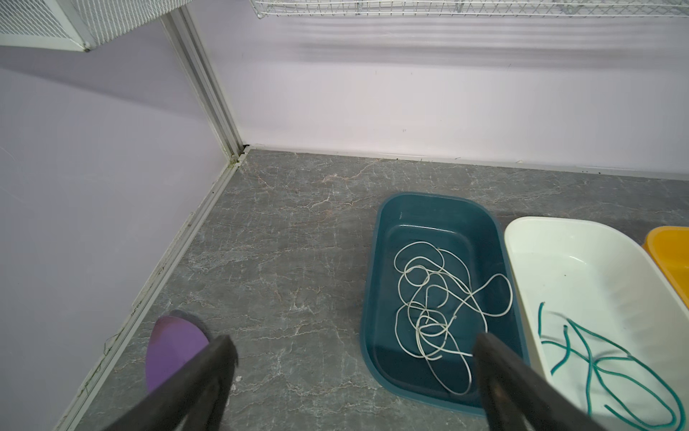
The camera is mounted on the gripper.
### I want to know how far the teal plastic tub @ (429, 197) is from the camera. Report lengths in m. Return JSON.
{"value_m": 0.363}

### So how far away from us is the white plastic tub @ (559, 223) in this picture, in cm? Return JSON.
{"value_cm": 33.0}

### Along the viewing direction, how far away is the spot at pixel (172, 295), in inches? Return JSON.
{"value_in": 14.0}

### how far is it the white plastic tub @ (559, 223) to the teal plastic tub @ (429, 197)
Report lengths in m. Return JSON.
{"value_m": 0.173}

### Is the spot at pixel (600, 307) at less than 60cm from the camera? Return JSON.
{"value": true}

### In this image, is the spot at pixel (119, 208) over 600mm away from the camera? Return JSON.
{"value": false}

